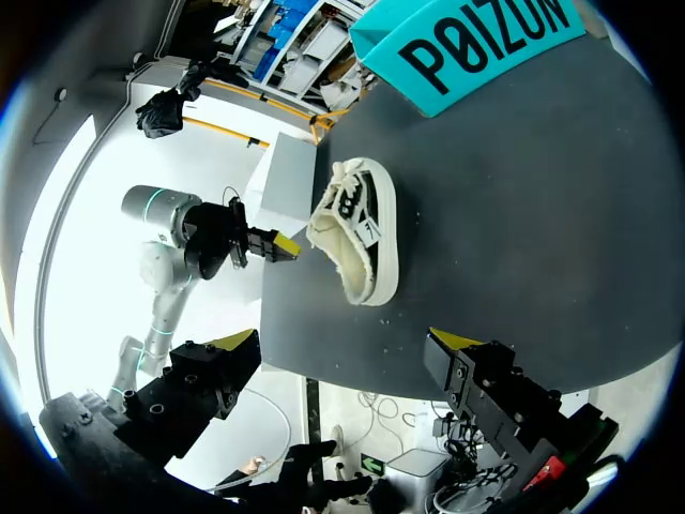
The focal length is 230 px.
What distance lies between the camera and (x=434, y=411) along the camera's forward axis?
744 millimetres

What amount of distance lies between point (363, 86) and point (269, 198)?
1.68m

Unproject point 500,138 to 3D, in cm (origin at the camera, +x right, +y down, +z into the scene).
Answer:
(19.8, -14.6, 20.6)

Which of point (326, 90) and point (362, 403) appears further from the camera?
point (326, 90)

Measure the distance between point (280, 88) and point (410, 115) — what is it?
2.19 metres

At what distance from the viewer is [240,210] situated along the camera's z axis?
29.4cm

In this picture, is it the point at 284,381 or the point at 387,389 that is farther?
the point at 284,381

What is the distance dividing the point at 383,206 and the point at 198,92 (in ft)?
7.11

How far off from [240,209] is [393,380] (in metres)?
0.32

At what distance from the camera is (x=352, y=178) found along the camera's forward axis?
343 millimetres

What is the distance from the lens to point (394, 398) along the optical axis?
3.531ft

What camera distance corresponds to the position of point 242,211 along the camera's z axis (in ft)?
0.98

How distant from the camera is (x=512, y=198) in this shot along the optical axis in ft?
0.63

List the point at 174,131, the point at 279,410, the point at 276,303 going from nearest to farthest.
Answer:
the point at 276,303 < the point at 174,131 < the point at 279,410

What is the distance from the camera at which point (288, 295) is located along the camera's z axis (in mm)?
613

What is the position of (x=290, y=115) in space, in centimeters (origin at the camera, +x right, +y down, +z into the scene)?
(-57.3, -150.7, 207.2)

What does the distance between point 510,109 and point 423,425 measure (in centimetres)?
113.7

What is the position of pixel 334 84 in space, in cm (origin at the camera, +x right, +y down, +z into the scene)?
(-9.8, -185.7, 195.8)

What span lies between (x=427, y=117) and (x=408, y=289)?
0.29m

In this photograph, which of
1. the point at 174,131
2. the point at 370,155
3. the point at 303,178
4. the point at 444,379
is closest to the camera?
the point at 444,379

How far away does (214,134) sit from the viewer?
1.64 m

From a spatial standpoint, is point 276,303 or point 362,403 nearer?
point 276,303

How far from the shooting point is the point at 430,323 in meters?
0.25
